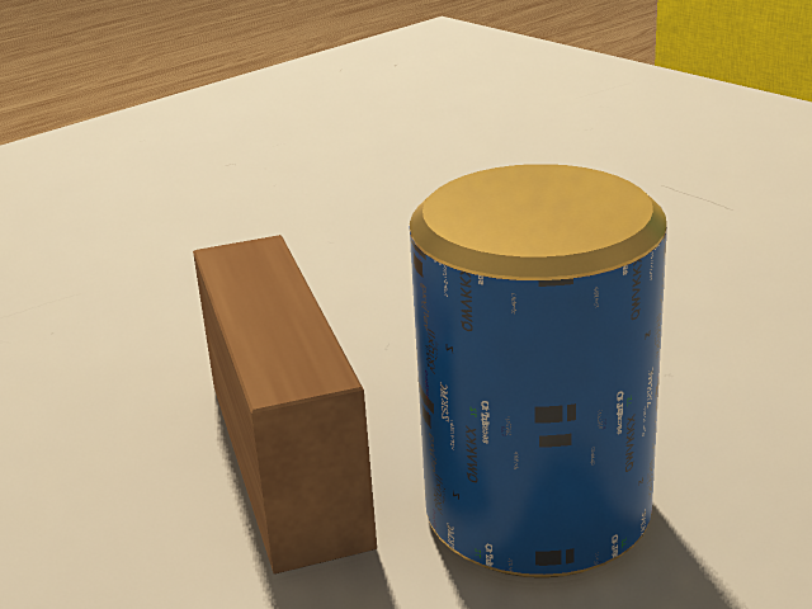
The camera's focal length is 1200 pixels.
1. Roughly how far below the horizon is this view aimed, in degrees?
about 28 degrees
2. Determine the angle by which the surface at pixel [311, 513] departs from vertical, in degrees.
about 0 degrees
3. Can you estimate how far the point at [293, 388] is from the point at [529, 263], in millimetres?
about 85mm
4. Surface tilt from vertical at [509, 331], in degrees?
about 0 degrees
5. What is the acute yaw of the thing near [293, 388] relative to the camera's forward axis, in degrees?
about 16 degrees
